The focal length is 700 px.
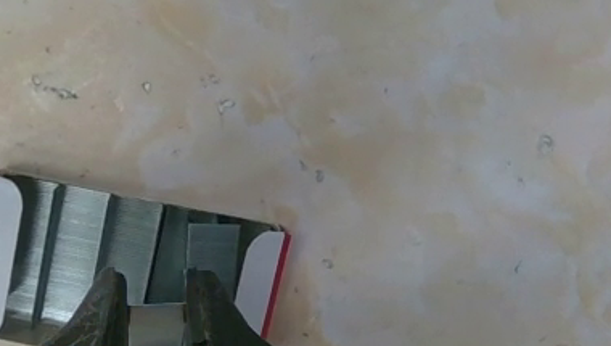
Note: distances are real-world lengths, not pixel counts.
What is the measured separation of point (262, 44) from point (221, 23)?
0.01 meters

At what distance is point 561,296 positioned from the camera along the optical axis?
18.8cm

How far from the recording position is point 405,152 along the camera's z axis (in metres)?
0.17

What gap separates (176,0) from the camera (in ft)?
0.52

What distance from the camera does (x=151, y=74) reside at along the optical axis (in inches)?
6.34

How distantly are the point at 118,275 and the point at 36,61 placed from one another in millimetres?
58

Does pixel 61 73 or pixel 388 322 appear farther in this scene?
pixel 388 322

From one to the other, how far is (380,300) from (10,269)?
9.1cm

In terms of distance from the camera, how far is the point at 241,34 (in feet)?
0.54

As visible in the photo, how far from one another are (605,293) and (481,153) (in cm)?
5.0

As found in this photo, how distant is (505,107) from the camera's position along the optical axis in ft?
0.58

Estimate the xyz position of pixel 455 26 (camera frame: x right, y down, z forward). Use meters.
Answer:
(0.034, -0.034, 0.171)

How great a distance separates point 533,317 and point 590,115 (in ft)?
0.17

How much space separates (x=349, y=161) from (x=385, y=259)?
0.087 feet

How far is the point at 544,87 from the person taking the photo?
6.99 inches

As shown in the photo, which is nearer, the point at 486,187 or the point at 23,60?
the point at 23,60

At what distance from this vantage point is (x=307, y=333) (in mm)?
178

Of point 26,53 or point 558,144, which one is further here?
point 558,144

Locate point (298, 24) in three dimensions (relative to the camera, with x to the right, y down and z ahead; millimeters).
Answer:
(-2, -34, 165)

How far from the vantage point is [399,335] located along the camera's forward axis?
0.18 metres

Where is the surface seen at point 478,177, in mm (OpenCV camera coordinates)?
(41, 1, 178)
